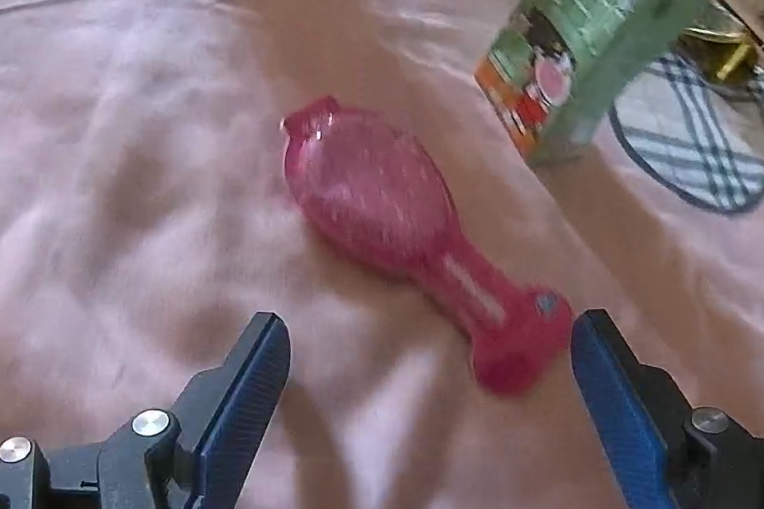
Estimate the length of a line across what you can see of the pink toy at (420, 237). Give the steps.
True size ≈ 10.6 cm
Endpoints: (296, 112), (547, 364)
Size in pixels = √((547 - 296)² + (364 - 112)²) = 356 px
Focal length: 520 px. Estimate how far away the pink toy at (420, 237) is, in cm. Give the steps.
Distance from the camera = focal length × true size / size in pixels = 520 × 10.6 / 356 = 15.5 cm
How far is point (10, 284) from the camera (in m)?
0.10
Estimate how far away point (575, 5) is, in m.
0.16
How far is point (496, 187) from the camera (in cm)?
17.3
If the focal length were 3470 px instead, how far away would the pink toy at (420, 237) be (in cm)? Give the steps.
Distance from the camera = focal length × true size / size in pixels = 3470 × 10.6 / 356 = 103.3 cm
